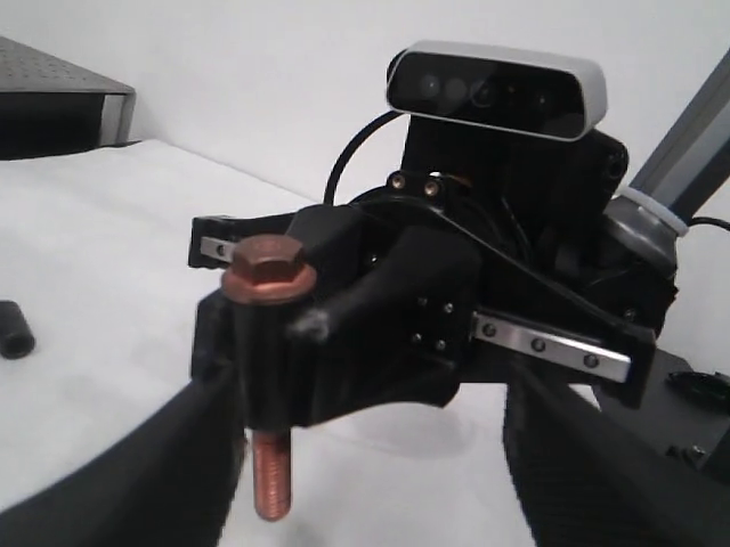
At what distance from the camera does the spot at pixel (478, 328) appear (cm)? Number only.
17.1
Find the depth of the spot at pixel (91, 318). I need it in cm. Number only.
36.7
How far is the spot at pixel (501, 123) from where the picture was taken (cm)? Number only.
19.4
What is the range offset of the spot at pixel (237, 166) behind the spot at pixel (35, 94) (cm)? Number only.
18.3
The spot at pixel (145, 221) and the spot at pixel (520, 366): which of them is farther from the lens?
spot at pixel (145, 221)
